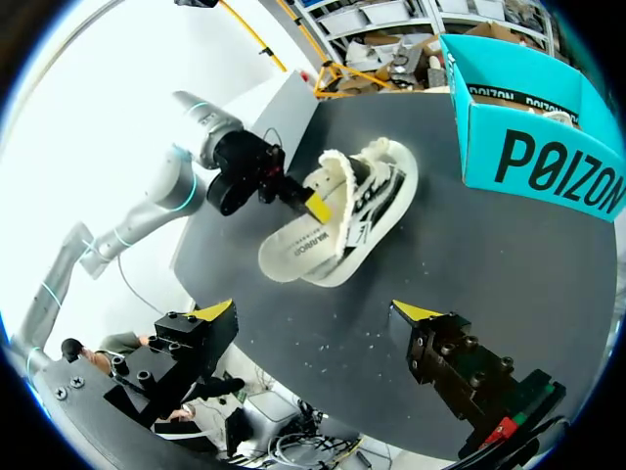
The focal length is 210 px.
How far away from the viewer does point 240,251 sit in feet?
1.49

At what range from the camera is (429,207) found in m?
0.28

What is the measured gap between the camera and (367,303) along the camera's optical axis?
27.2 centimetres

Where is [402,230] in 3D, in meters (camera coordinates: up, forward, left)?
(0.003, 0.287, -0.129)

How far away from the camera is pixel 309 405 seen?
2.503 ft

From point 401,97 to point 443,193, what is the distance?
0.30 m

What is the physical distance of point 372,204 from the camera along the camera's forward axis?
25.8 cm

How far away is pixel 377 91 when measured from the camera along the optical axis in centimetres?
159.4

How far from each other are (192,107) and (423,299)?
451 millimetres

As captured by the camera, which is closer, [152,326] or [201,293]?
[201,293]

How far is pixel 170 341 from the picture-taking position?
2.38 inches

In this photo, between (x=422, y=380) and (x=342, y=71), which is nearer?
(x=422, y=380)

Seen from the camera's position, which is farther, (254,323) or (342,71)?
(342,71)

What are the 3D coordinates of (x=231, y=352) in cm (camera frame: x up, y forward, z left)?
(-87.8, 124.1, 61.1)

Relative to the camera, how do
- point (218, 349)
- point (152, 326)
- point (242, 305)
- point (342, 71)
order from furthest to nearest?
1. point (342, 71)
2. point (152, 326)
3. point (242, 305)
4. point (218, 349)

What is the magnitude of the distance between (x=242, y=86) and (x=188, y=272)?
1.77 m

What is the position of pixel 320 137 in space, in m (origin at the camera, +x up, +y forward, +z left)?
(0.235, 0.474, -0.013)

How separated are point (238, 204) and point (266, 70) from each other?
217.3 cm

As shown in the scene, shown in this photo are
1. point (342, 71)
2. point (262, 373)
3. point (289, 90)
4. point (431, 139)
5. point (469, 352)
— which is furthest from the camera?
point (342, 71)

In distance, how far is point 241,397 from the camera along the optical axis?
1061mm

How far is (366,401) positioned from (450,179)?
1.166 ft

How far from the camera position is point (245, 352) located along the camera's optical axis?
1.110 ft

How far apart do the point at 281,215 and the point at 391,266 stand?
0.818 feet
